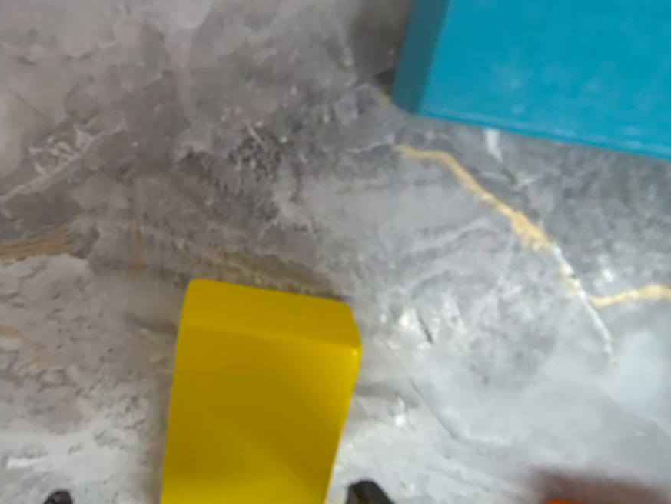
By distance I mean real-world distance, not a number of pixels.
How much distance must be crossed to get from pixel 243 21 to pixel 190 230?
34 millimetres

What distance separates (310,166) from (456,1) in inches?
1.26

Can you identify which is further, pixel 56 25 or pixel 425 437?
pixel 425 437

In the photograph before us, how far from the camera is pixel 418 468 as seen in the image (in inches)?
4.56

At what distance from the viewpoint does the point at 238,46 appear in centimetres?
7.8

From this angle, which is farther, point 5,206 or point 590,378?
point 590,378

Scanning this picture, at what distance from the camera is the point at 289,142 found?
8.5cm

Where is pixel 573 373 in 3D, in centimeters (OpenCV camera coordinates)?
(4.2, 2.1, 11.1)

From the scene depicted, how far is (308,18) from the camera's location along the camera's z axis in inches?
3.07

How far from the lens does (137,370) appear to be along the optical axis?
99 mm

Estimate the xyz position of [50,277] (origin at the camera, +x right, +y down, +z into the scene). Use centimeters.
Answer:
(-5.3, 0.5, 8.8)

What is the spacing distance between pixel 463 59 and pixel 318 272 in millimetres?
42

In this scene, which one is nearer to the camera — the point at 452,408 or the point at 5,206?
the point at 5,206

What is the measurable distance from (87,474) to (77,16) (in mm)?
89

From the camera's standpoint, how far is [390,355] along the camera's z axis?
104mm

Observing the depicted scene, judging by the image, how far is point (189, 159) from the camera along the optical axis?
8.4 cm

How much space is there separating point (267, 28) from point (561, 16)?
38 millimetres

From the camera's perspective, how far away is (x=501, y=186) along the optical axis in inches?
3.69

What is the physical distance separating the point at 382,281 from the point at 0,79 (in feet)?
0.241

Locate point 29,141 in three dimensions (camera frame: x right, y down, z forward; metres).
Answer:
(-0.052, -0.017, 0.078)

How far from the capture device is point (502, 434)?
11.5cm
